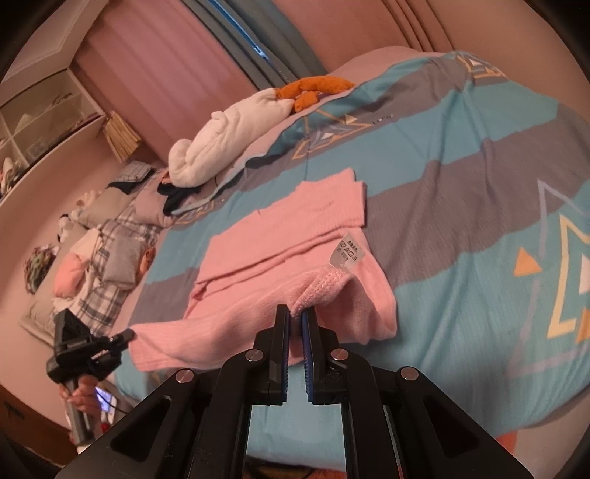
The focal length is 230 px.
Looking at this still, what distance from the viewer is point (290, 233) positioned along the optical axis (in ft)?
1.171

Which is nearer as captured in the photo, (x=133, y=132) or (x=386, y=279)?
(x=386, y=279)

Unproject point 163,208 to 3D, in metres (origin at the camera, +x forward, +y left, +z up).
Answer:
(0.921, 0.610, 0.207)

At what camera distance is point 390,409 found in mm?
59

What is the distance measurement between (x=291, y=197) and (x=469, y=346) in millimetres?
402

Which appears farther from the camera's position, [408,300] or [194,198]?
[194,198]

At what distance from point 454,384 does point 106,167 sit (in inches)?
86.27

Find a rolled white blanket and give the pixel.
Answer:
(225, 136)

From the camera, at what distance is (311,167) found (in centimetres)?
49.9

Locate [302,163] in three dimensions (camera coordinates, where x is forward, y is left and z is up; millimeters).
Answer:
(545, -20, 226)

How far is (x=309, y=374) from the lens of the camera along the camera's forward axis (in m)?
0.070

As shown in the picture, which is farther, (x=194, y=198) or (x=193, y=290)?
(x=194, y=198)

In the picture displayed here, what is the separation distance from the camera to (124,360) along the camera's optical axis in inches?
17.53

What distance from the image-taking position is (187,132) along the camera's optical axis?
141.3 cm

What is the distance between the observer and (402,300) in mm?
192

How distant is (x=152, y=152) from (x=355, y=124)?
5.786 ft

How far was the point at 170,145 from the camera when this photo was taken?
4.849ft

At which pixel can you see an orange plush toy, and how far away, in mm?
[313,88], 691 mm

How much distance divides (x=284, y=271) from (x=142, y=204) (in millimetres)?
1098

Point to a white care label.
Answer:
(347, 254)
